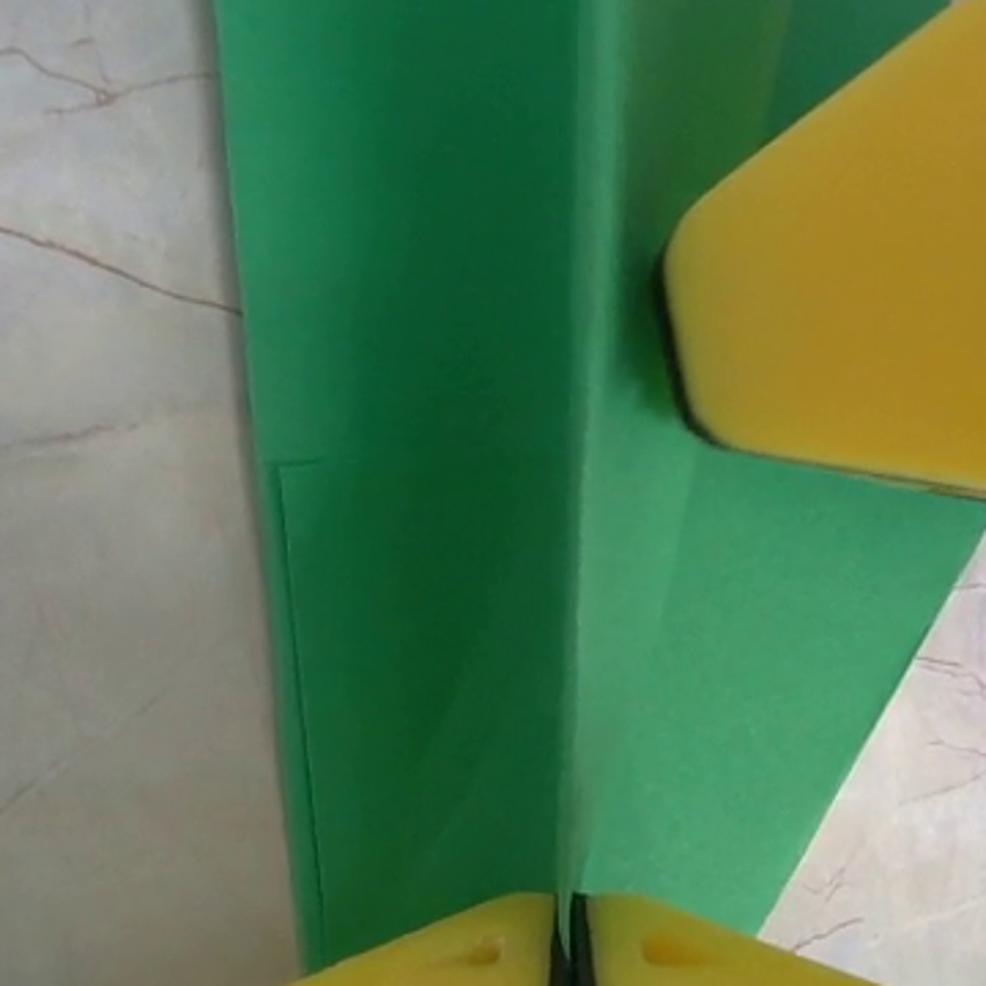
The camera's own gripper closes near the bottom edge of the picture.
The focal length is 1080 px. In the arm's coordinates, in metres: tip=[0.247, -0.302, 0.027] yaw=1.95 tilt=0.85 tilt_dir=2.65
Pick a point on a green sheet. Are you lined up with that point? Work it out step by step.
Green sheet: pixel (442, 376)
Where the gripper would land if lowered vertically: (495, 922)
Error right in the picture ≈ -0.008 m
Error up in the picture ≈ 0.050 m
Picture right, in the arm's axes = (cos(yaw), sin(yaw)) = (cos(1.95), sin(1.95)) = (-0.370, 0.929)
Picture up, in the arm's axes = (-sin(yaw), cos(yaw)) = (-0.929, -0.370)
Move = error right · picture right + error up · picture up = -0.008 · (-0.370, 0.929) + 0.050 · (-0.929, -0.370) = (-0.043, -0.026) m
Target = tip + move = (0.247, -0.302) + (-0.043, -0.026) = (0.204, -0.328) m
Distance to move = √((-0.043)² + (-0.026)²) = 0.050 m
Lined up (within 0.02 m)? 0.050 ≥ 0.02, so no
